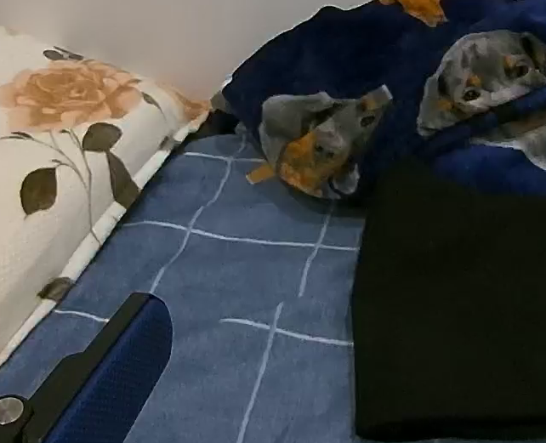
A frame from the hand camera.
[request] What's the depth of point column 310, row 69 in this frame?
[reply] Roughly 481 millimetres.
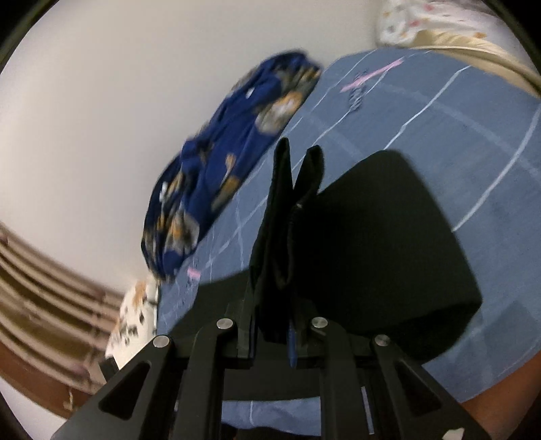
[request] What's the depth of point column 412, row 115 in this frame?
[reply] Roughly 171 millimetres.
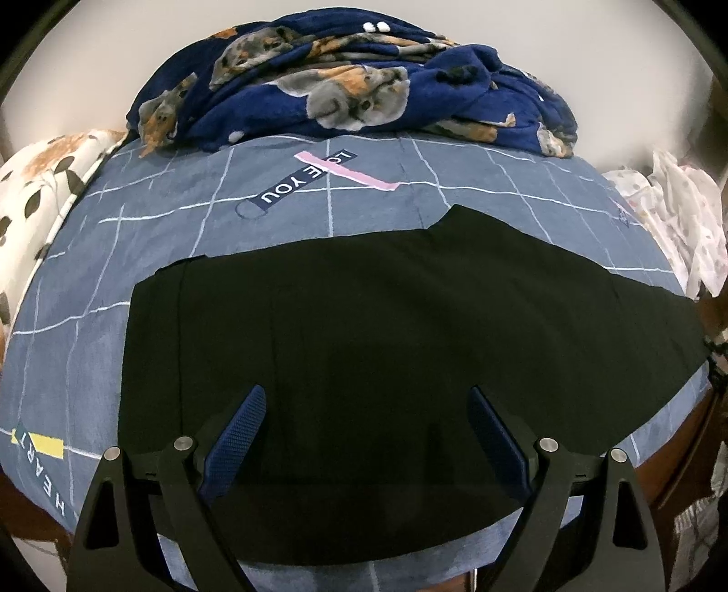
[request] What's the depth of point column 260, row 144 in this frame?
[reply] Roughly 291 millimetres.
